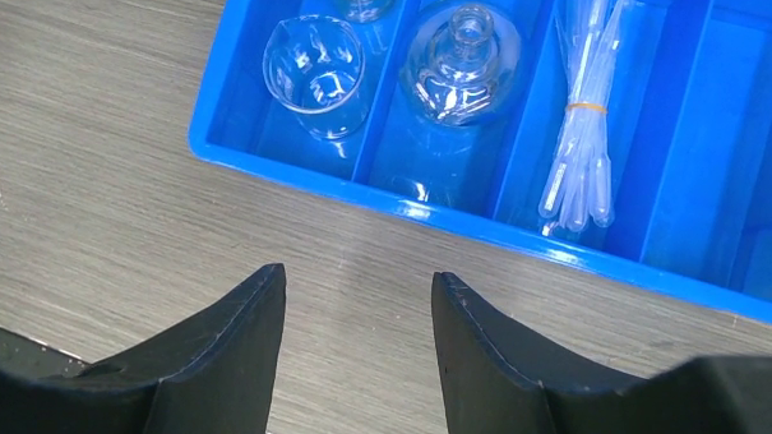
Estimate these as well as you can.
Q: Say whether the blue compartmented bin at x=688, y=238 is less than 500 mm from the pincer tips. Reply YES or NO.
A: YES.
